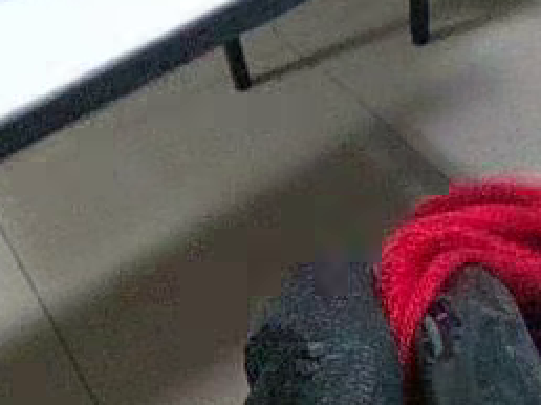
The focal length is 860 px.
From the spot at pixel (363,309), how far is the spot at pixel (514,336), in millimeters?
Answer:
13 millimeters
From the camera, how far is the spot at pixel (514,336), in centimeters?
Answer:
7.2 centimeters
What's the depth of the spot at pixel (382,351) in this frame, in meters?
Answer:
0.071 meters
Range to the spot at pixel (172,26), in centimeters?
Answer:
29.0 centimeters
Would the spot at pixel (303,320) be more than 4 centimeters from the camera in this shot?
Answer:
yes
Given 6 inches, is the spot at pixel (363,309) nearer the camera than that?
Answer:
yes
